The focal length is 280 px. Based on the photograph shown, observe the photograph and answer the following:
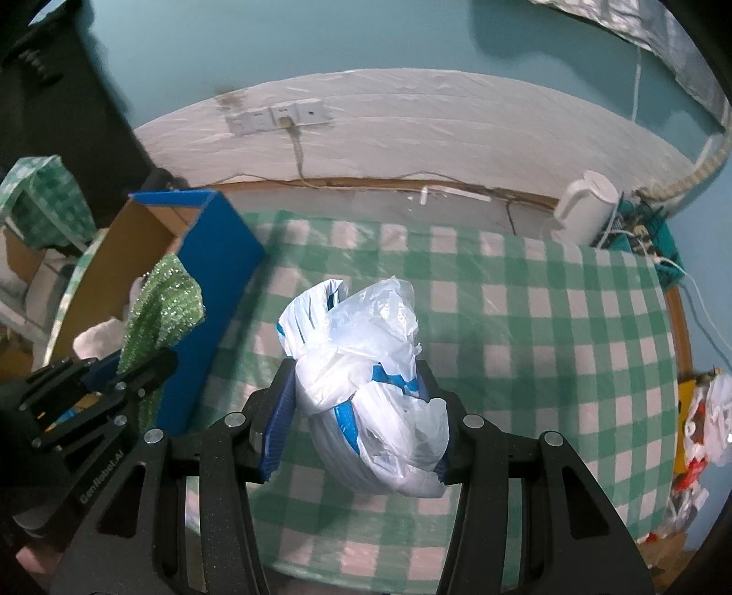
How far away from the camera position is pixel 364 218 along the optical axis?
859 millimetres

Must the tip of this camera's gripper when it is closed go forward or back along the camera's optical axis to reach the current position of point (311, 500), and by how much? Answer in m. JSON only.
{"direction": "forward", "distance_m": 0.083}

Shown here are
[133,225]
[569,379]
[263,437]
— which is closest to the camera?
[263,437]

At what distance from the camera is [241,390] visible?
0.261 metres

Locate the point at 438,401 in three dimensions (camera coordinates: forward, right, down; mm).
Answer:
(86, 28, 35)

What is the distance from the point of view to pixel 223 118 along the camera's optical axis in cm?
72.0

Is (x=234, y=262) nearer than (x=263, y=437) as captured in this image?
No

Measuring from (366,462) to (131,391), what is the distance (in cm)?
12.2

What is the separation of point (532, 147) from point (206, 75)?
988 mm

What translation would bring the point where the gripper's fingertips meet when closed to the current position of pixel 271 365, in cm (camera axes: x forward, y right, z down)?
(14.3, -8.4, 3.3)

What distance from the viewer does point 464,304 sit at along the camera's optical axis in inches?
11.44

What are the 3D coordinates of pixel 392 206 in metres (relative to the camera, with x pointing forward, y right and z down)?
(0.857, 0.122, -0.284)

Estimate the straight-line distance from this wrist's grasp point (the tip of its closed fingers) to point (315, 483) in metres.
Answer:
0.171

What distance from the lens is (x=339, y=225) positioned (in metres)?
0.334

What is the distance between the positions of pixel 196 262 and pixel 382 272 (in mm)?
197

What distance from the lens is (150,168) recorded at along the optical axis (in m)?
0.901

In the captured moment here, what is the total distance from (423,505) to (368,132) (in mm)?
848

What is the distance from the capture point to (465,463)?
6.5cm

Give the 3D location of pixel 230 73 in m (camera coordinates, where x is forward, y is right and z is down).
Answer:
(0.565, -0.357, -0.645)

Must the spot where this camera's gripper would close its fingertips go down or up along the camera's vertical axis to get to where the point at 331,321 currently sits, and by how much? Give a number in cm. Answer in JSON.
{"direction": "up", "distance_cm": 2.7}

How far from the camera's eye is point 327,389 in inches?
3.92

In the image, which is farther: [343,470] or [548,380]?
[548,380]

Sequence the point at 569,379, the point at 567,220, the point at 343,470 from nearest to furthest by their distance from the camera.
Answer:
the point at 343,470, the point at 569,379, the point at 567,220

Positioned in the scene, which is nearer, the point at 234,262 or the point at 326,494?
the point at 326,494

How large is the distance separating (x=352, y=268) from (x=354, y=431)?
0.242 meters

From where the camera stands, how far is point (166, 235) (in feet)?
1.262

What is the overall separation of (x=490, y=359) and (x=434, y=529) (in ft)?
0.591
